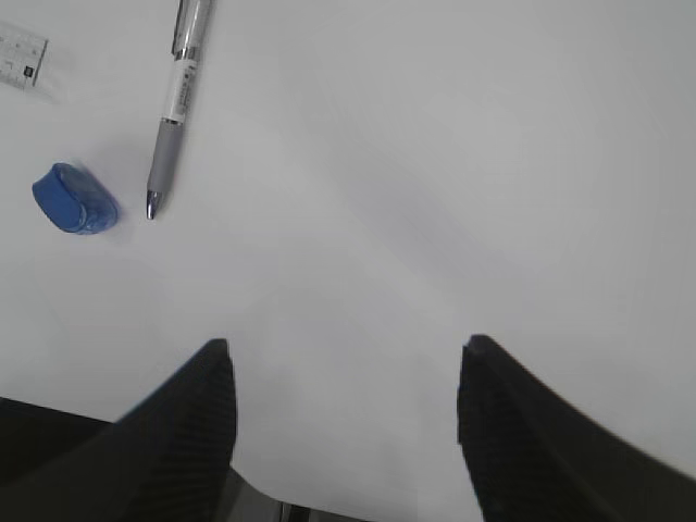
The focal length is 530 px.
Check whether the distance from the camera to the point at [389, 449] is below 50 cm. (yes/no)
Yes.

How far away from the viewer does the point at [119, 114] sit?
About 30.0 cm.

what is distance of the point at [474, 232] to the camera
About 30.4 cm.

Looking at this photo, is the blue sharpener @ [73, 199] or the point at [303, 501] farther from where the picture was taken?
The point at [303, 501].

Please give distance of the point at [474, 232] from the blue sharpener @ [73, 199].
About 21.3 cm.

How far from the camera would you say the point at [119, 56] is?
About 29.7 cm.

